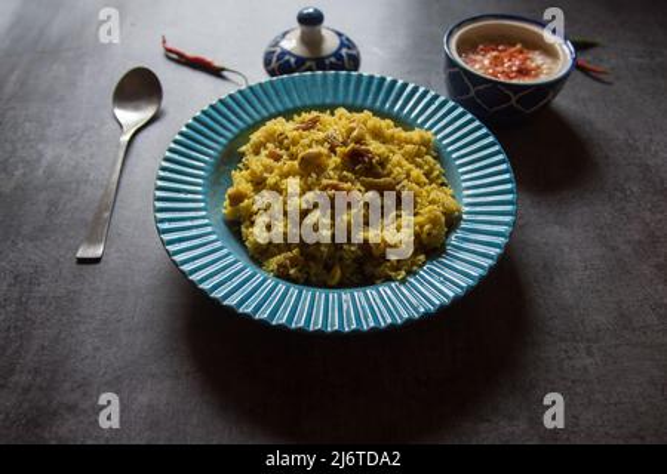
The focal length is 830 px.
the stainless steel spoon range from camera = 0.686 m
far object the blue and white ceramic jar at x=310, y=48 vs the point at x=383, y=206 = the blue and white ceramic jar at x=310, y=48
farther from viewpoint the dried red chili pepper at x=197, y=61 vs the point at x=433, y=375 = the dried red chili pepper at x=197, y=61
